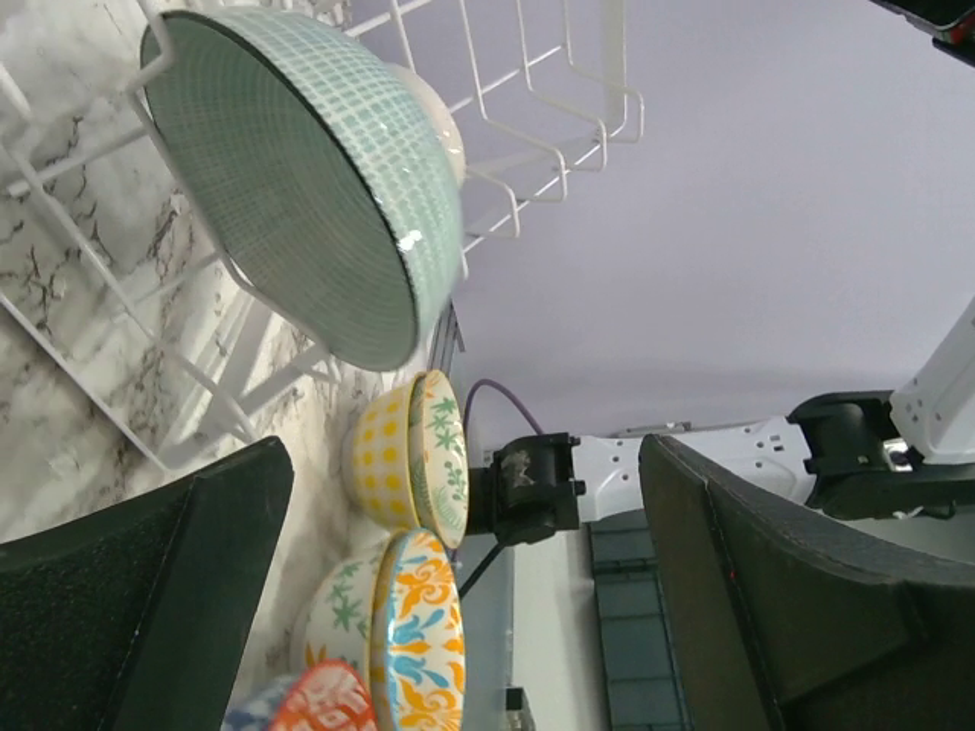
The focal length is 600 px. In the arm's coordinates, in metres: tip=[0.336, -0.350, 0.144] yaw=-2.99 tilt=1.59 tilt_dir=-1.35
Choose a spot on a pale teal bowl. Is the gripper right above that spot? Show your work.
Pale teal bowl: at (340, 255)
Where the gripper would land: (20, 507)
Offset right in the picture ≈ -0.016 m, after correcting for the viewing angle (in raw pixels, the point is right of the landing spot)
Offset up in the picture ≈ 0.073 m
Picture right, in the arm's axes = (cos(yaw), sin(yaw)) = (cos(-2.99), sin(-2.99)) = (-0.989, -0.151)
Picture up, in the arm's axes = (-sin(yaw), cos(yaw)) = (0.151, -0.989)
Move = offset right × picture right + offset up × picture up = -0.016 × (-0.989, -0.151) + 0.073 × (0.151, -0.989) = (0.027, -0.070) m
Target = tip + move = (0.336, -0.350) + (0.027, -0.070) = (0.363, -0.420) m
Distance to move = √(0.027² + (-0.070)²) = 0.075 m
Lined up (within 0.02 m)? 0.075 ≥ 0.02, so no
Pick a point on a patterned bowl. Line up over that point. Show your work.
Patterned bowl: at (437, 450)
Where the gripper would land: (20, 507)
Offset right in the picture ≈ 0.238 m
Offset up in the picture ≈ 0.188 m
Picture right, in the arm's axes = (cos(yaw), sin(yaw)) = (cos(-2.99), sin(-2.99)) = (-0.989, -0.151)
Picture up, in the arm's axes = (-sin(yaw), cos(yaw)) = (0.151, -0.989)
Move = offset right × picture right + offset up × picture up = 0.238 × (-0.989, -0.151) + 0.188 × (0.151, -0.989) = (-0.207, -0.222) m
Target = tip + move = (0.336, -0.350) + (-0.207, -0.222) = (0.129, -0.572) m
Distance to move = √((-0.207)² + (-0.222)²) = 0.304 m
Lined up before moving (within 0.02 m)? 0.304 ≥ 0.02, so no
